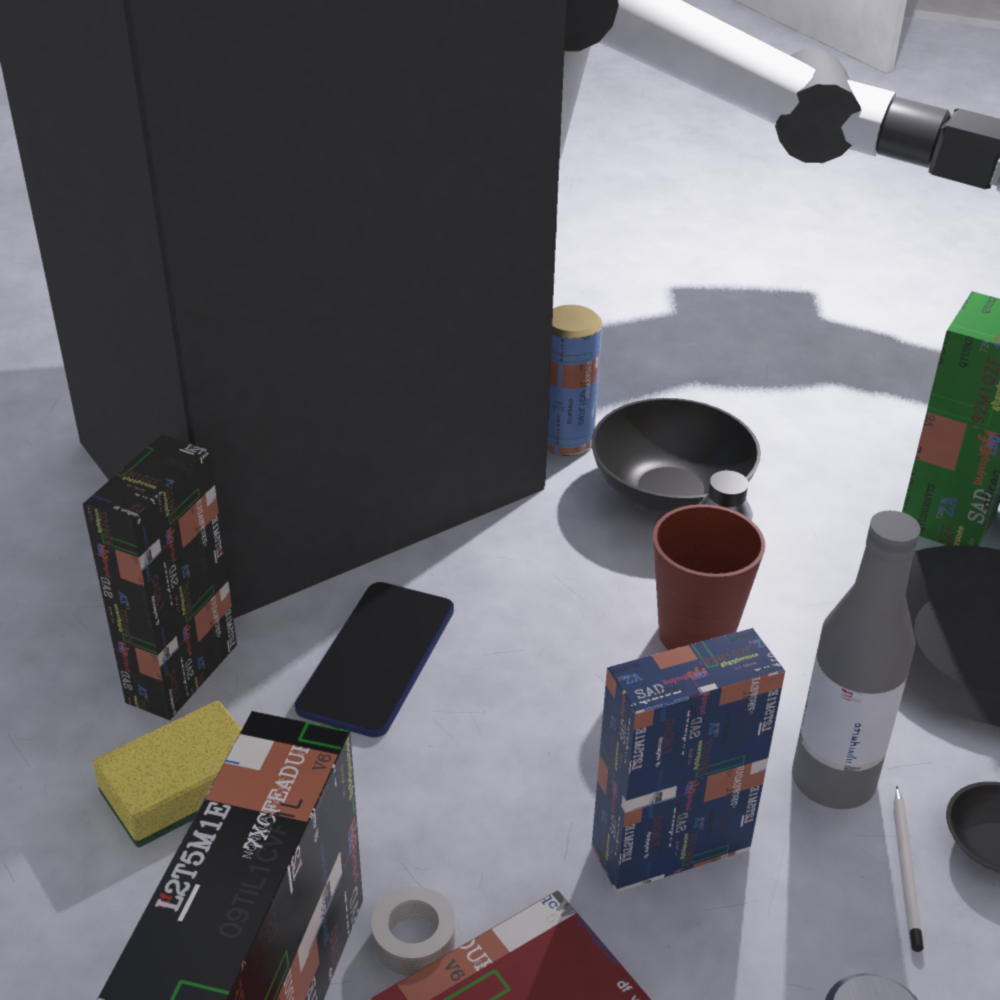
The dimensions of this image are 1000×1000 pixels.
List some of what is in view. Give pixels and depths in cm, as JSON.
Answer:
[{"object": "pen", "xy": [908, 873], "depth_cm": 93.5}, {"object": "can", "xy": [573, 379], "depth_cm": 124.7}]

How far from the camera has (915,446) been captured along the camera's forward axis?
4.342 ft

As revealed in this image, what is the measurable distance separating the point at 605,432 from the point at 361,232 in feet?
1.16

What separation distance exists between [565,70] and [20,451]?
1.957ft

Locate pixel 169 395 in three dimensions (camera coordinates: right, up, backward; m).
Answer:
(-0.237, 0.075, -1.015)

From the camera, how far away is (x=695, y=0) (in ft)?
7.43

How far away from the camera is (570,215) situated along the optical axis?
1.68m

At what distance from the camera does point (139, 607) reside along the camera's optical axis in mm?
975

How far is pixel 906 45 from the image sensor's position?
83.60 inches

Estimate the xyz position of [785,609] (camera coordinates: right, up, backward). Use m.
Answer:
(0.231, -0.089, -1.146)

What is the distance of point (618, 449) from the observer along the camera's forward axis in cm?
127.9

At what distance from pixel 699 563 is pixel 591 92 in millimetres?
1050

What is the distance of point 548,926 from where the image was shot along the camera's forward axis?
35.24 inches

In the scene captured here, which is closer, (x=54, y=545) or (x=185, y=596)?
(x=185, y=596)

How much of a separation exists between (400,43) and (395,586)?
428 mm

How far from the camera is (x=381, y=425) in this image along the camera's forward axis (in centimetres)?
110.8

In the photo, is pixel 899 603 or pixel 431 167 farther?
pixel 431 167
